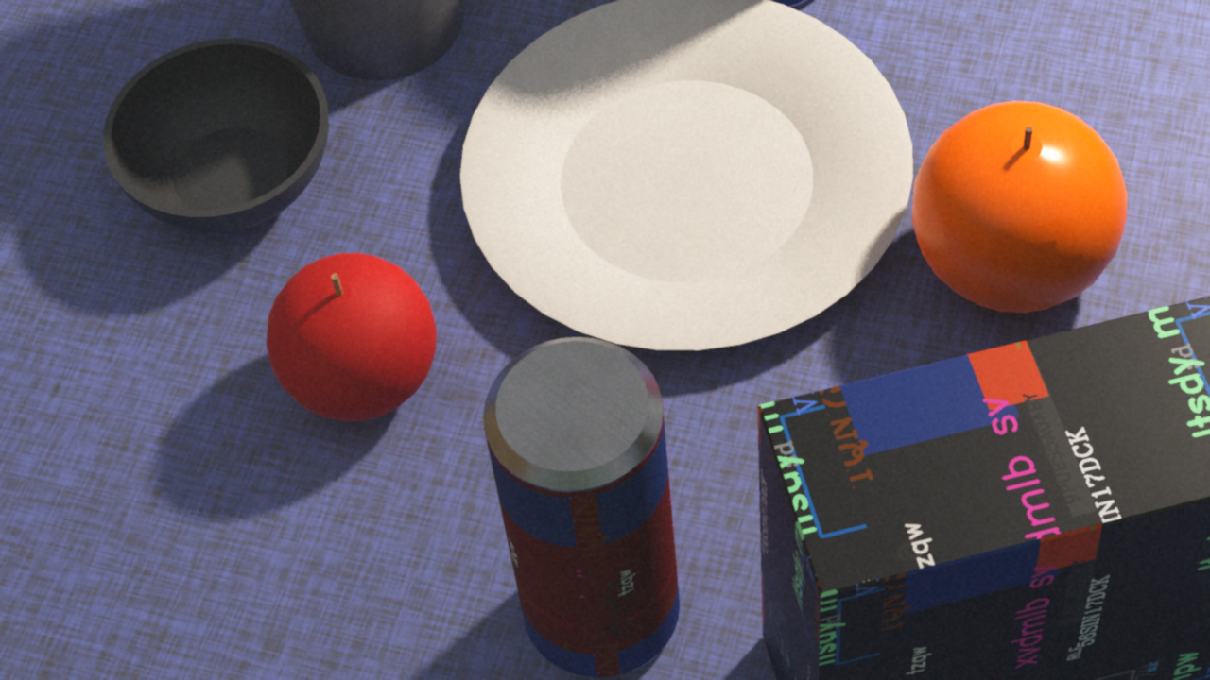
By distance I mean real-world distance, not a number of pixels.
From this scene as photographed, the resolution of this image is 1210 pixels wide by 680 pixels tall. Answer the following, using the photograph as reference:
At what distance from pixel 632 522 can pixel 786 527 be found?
0.182ft

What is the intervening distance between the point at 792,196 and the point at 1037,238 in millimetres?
114

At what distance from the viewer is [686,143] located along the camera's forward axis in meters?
0.919

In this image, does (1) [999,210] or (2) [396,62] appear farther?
(2) [396,62]

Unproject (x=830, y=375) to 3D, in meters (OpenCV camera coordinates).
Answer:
(0.081, 0.013, 0.863)

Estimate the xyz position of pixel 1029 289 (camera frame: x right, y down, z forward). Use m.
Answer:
(0.147, -0.017, 0.832)

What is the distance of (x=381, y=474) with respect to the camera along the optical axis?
852 mm

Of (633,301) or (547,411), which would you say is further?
(633,301)

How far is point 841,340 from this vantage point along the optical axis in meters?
0.870

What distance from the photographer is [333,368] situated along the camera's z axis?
82.4 centimetres

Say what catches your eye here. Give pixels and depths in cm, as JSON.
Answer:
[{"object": "plate", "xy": [686, 171], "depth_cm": 91.2}, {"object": "bowl", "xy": [217, 134], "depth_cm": 93.7}]

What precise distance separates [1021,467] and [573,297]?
247mm

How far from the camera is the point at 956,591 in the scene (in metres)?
0.667

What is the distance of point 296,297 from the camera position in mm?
833

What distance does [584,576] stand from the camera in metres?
0.738

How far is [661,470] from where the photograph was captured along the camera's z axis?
0.719m

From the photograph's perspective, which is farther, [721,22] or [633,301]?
[721,22]

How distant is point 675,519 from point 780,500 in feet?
0.505
